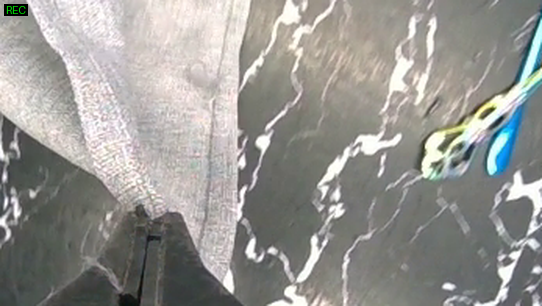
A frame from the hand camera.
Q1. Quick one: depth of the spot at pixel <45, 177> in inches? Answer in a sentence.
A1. The distance between the lens and the spot at pixel <45, 177> is 14.3 inches.

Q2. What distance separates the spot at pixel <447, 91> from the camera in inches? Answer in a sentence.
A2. Measured from the camera, the spot at pixel <447, 91> is 14.4 inches away.

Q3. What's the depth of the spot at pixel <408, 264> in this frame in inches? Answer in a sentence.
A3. The distance between the camera and the spot at pixel <408, 264> comes out to 14.7 inches.

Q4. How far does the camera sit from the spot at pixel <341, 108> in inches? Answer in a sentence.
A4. Looking through the camera, the spot at pixel <341, 108> is about 14.4 inches away.

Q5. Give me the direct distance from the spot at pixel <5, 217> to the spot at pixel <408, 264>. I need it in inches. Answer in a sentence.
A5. The vector from the spot at pixel <5, 217> to the spot at pixel <408, 264> has a length of 8.7 inches.

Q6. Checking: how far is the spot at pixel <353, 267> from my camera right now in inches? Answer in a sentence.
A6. The camera is separated from the spot at pixel <353, 267> by 14.7 inches.

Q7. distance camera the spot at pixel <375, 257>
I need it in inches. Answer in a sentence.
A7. The range from the camera to the spot at pixel <375, 257> is 14.6 inches.

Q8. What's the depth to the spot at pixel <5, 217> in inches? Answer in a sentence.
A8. The camera is separated from the spot at pixel <5, 217> by 14.3 inches.

